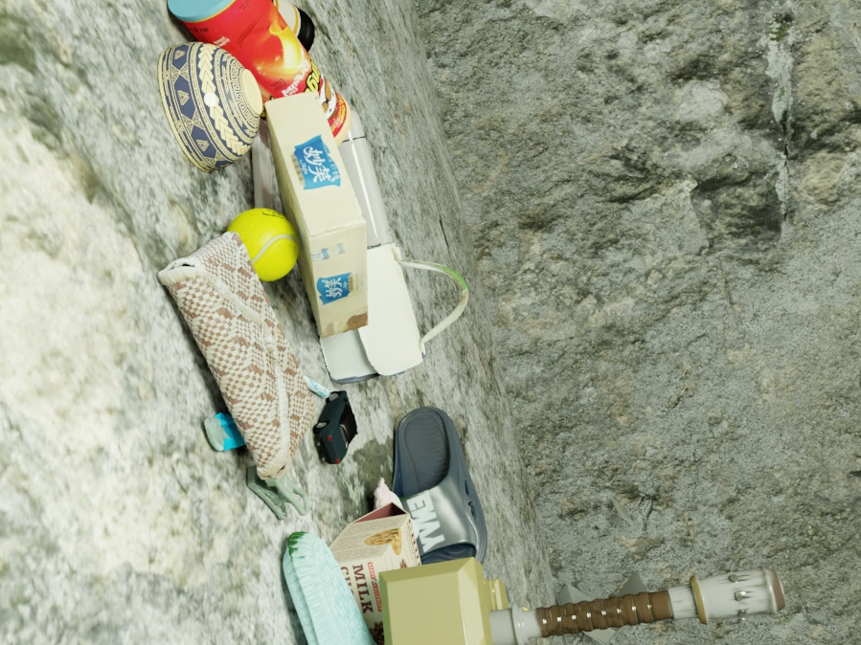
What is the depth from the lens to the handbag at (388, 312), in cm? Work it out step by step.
Edge pixels: (403, 251), (334, 381)
Real size across the line of sight: about 16.4 cm
Size in the image = sqrt((403 - 334)^2 + (381 - 251)^2) = 147 px
Focal length: about 880 px
Distance = focal length * real size / size in the image = 880 * 16.4 / 147 = 98.2 cm
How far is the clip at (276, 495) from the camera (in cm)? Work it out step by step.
Edge pixels: (254, 465), (301, 515)
Real size across the line of sight: about 5.7 cm
Size in the image = sqrt((301 - 254)^2 + (515 - 465)^2) = 69 px
Distance = focal length * real size / size in the image = 880 * 5.7 / 69 = 72.7 cm
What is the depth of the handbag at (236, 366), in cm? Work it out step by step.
Edge pixels: (180, 258), (288, 472)
Real size across the line of sight: about 19.4 cm
Size in the image = sqrt((288 - 180)^2 + (472 - 258)^2) = 240 px
Distance = focal length * real size / size in the image = 880 * 19.4 / 240 = 71.1 cm
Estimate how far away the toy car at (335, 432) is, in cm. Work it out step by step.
Edge pixels: (346, 393), (319, 457)
Real size across the line of sight: about 7.4 cm
Size in the image = sqrt((346 - 319)^2 + (457 - 393)^2) = 69 px
Distance = focal length * real size / size in the image = 880 * 7.4 / 69 = 94.4 cm
